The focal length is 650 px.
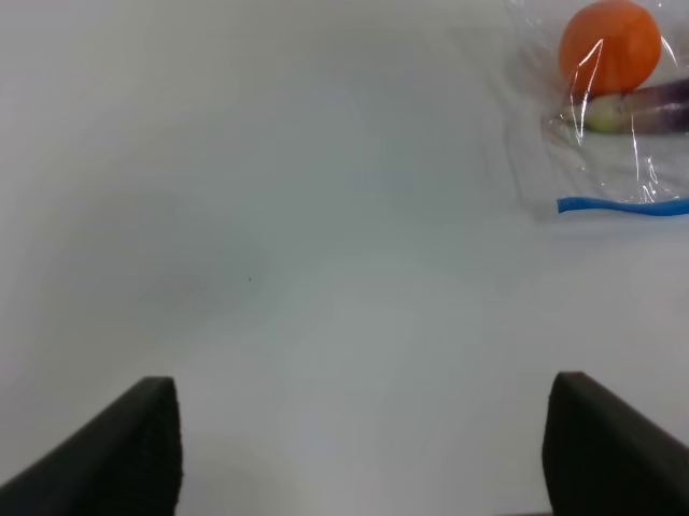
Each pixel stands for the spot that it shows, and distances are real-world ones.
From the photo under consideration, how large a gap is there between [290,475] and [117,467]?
1.010 feet

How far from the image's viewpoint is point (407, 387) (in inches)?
15.96

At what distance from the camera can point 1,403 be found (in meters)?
0.39

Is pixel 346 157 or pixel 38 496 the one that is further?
pixel 346 157

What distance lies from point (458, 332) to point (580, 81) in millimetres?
206

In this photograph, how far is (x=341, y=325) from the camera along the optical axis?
41.7 cm

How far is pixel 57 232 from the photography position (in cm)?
43.0

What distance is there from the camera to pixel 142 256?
42.7 cm

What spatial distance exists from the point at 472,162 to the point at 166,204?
0.21 metres

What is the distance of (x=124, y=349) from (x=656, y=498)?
36.8cm

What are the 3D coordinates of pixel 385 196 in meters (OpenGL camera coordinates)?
(0.025, 0.046, -0.450)

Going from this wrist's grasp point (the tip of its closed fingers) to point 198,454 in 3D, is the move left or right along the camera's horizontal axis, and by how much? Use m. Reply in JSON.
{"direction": "left", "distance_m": 0.093}

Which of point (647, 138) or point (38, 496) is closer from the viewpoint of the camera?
point (38, 496)

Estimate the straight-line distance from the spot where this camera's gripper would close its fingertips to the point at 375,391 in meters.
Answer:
0.28

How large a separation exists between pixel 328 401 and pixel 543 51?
1.024 ft

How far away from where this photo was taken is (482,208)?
0.45 meters

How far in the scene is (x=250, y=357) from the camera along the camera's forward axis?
0.41 meters

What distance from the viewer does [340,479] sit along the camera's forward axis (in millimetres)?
385

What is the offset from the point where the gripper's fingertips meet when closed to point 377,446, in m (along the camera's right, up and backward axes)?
(0.013, -0.081, -0.269)

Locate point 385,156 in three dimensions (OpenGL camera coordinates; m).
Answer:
(0.025, 0.075, -0.461)

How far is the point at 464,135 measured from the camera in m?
0.47

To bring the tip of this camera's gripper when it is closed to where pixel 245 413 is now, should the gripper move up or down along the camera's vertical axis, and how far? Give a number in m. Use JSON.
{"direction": "down", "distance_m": 0.062}

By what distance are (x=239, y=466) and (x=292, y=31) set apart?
0.32 metres

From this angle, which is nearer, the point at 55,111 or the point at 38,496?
the point at 38,496

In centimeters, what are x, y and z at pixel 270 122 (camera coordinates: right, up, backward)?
(-5.7, 10.0, -46.6)
